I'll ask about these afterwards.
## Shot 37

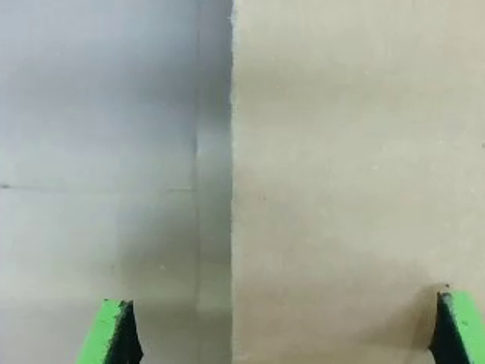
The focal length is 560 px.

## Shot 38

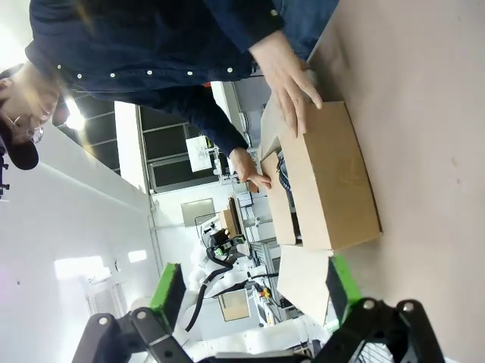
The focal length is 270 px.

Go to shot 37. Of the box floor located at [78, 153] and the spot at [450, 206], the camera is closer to the spot at [450, 206].
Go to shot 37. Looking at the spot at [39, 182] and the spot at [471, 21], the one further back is the spot at [39, 182].
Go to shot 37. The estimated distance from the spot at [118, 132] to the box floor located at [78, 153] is 2.1 centimeters.
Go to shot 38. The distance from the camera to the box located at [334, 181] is 43.1 centimeters.
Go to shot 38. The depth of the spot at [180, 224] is 525.3 centimeters.
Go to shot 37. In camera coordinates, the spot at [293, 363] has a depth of 13.4 centimeters.
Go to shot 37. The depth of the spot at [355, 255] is 13.5 centimeters.
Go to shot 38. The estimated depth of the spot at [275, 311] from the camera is 242.5 centimeters.
